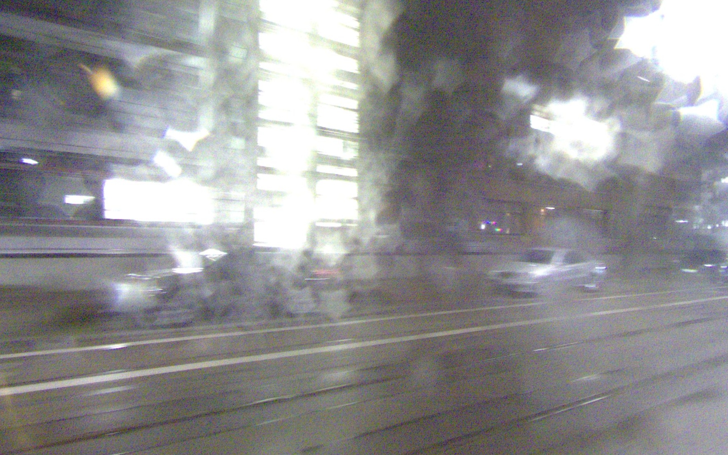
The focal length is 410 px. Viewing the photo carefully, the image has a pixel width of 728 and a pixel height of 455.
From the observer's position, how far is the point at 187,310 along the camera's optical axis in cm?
750

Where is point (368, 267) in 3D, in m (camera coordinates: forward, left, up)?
(14.74, -0.15, -1.40)

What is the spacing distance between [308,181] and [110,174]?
341 inches

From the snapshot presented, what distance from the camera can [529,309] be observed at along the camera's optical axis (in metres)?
9.47

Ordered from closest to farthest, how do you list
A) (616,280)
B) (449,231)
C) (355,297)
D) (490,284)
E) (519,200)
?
(355,297), (490,284), (616,280), (449,231), (519,200)

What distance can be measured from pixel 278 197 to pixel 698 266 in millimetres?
19587

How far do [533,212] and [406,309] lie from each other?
27.8m

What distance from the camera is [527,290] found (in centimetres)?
1222

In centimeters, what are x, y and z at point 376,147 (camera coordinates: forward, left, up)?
(1086, -34, 204)

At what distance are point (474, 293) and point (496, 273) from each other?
210 cm

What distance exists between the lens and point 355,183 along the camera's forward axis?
21.0 meters

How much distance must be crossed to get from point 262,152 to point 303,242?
4.55 meters

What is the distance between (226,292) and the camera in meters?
7.59

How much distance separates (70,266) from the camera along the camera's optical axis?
10299 mm

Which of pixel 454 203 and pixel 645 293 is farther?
pixel 454 203

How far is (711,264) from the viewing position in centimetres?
1847

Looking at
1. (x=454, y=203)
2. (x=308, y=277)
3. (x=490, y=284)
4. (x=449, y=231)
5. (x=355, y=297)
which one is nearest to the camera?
(x=308, y=277)

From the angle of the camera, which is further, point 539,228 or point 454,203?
point 539,228

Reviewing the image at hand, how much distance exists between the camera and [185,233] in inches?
781

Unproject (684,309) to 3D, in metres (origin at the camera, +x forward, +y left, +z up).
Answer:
(9.59, -7.64, -1.87)

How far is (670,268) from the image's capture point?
1936 centimetres

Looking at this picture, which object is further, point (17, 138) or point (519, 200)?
point (519, 200)

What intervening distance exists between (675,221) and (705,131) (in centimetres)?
2934
